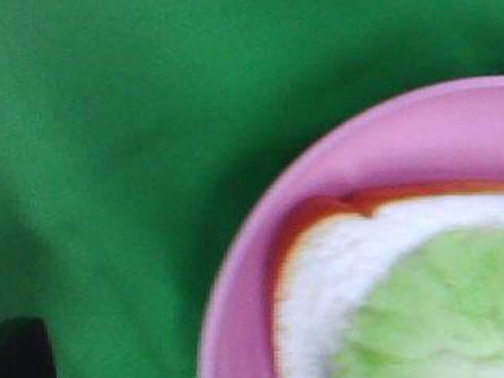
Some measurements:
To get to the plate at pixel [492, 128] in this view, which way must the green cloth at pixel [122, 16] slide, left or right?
right
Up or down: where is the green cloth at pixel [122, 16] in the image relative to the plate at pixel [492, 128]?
up
